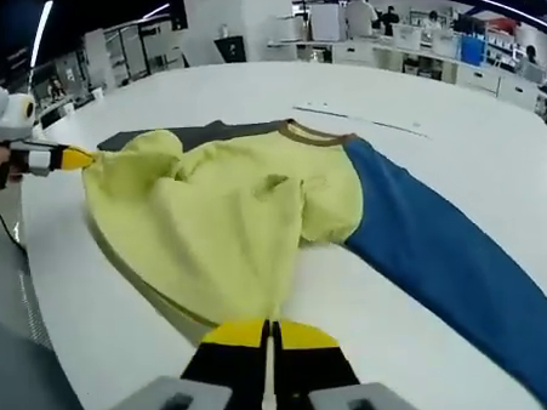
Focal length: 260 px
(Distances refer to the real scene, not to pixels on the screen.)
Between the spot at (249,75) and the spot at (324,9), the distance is 69.6 in.
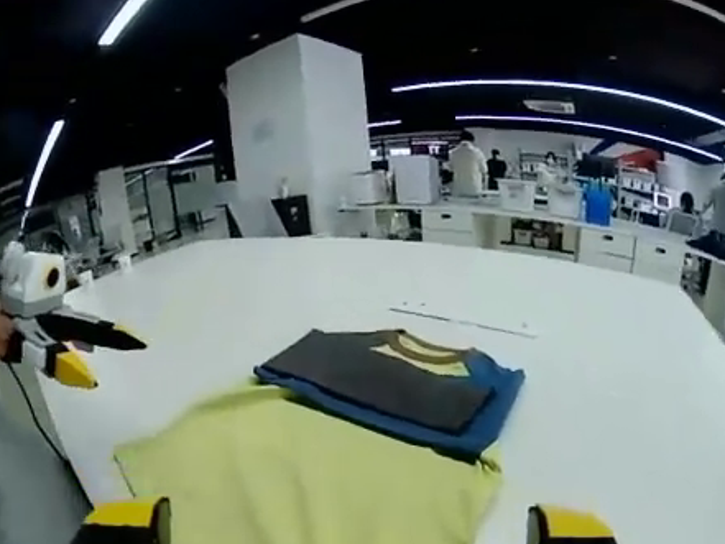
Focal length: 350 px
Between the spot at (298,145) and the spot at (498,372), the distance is 114.3 in.
